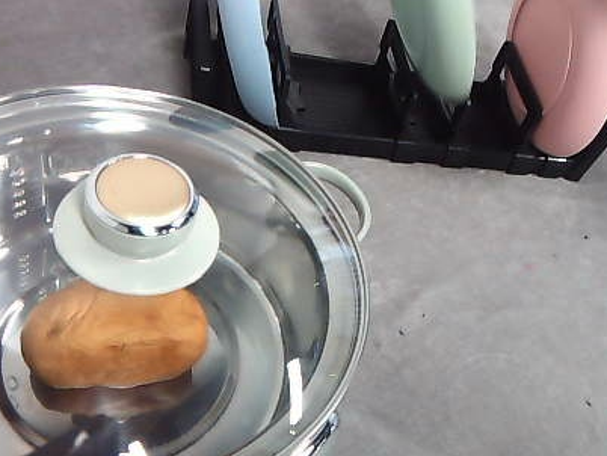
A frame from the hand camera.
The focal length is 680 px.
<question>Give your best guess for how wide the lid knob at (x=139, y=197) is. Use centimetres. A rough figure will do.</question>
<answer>about 6 centimetres</answer>
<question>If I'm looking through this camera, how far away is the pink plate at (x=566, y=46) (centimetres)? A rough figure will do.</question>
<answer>about 60 centimetres</answer>
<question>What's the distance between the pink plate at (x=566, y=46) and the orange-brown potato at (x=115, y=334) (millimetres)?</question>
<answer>about 444 millimetres</answer>
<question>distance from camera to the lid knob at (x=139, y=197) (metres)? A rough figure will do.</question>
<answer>about 0.29 metres</answer>
